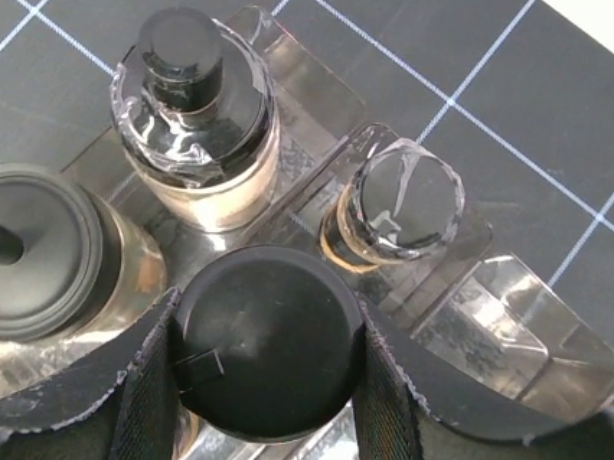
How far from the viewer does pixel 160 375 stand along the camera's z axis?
108mm

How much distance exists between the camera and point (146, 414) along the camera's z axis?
0.317 feet

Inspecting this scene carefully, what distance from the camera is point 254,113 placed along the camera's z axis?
0.638 ft

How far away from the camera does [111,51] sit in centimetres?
30.9

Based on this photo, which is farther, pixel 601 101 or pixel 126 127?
pixel 601 101

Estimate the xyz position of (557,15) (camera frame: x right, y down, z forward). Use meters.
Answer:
(0.145, -0.125, 0.336)

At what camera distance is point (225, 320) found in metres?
0.116

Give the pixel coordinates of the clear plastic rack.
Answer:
(513, 310)

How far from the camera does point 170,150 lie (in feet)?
0.621

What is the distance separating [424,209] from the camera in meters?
0.199

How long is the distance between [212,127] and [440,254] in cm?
16.5

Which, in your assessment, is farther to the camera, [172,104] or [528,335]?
[528,335]

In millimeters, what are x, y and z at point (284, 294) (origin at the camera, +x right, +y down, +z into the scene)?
(-5, 13, 117)

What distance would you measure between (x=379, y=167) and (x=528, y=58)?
0.182m

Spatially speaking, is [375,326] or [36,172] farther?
[36,172]

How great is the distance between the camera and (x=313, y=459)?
28.7cm

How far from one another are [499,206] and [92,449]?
0.930 feet

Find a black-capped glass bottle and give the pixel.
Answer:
(267, 345)

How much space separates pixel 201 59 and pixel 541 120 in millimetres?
230
